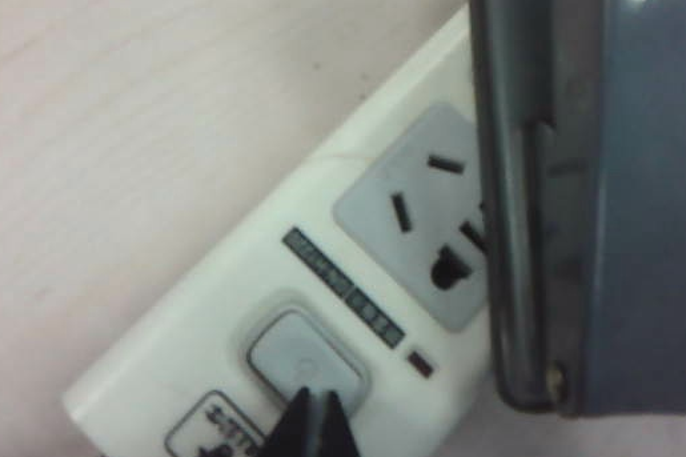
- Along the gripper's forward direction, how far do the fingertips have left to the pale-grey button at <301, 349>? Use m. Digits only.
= 0.014
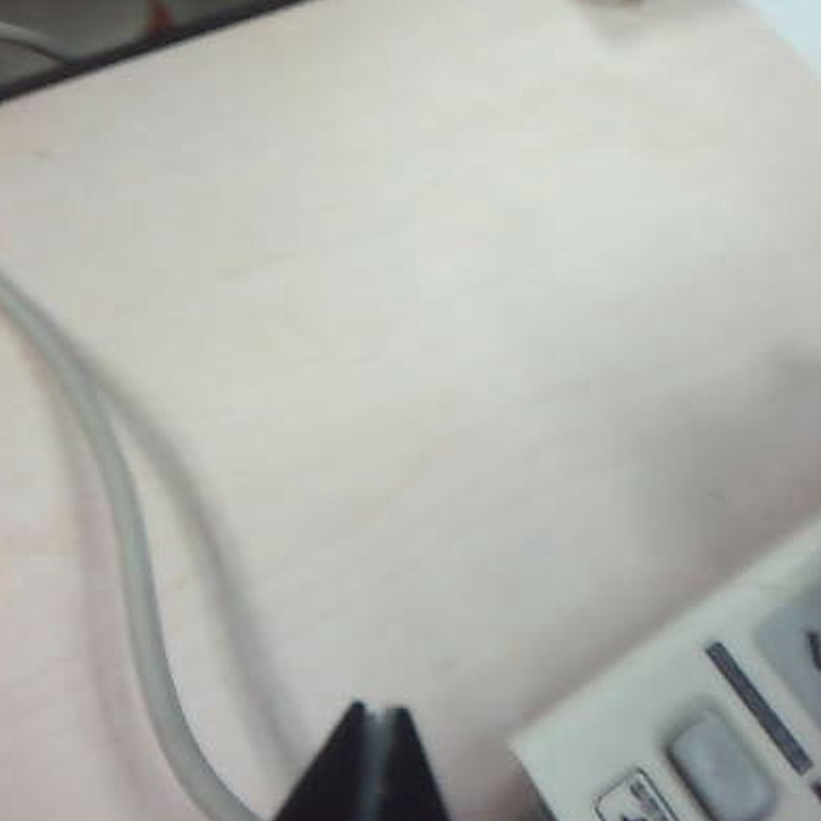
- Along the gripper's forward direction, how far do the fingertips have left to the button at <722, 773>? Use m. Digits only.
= 0.063
